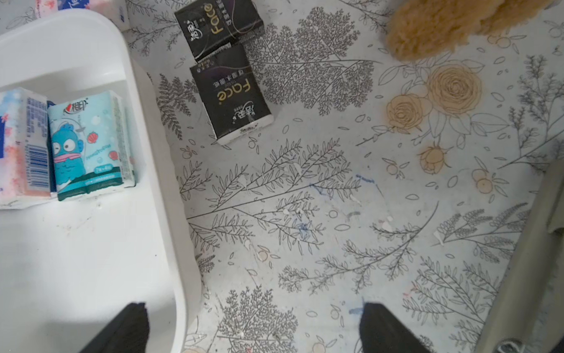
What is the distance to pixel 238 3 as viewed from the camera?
0.711 feet

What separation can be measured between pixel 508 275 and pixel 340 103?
0.522 ft

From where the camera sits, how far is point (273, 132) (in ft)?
0.756

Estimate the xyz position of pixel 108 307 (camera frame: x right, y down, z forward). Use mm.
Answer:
(-140, 98, 218)

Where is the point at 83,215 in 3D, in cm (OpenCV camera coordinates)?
(-17.0, 3.1, 22.4)

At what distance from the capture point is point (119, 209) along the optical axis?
0.224 metres

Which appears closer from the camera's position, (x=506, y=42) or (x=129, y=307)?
(x=129, y=307)

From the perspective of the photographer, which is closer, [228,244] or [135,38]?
[228,244]

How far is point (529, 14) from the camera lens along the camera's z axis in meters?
0.211

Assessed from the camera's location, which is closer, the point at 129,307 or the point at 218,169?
the point at 129,307

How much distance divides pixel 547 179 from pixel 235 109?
226mm

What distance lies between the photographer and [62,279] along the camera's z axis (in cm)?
22.2

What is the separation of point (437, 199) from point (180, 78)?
22.7cm

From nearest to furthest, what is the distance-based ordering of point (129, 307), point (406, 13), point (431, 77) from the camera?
1. point (129, 307)
2. point (406, 13)
3. point (431, 77)

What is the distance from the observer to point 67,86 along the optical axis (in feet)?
0.785

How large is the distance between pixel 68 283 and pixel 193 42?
0.213 meters

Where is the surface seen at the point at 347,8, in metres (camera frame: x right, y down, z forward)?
(0.055, -0.134, 0.239)

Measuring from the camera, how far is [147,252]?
22.0cm

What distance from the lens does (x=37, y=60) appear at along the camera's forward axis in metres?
0.200

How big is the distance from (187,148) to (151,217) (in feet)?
0.198

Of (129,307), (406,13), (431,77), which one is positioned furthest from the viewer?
(431,77)

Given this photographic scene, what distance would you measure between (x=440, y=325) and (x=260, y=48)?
0.781 ft

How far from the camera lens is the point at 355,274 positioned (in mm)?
218
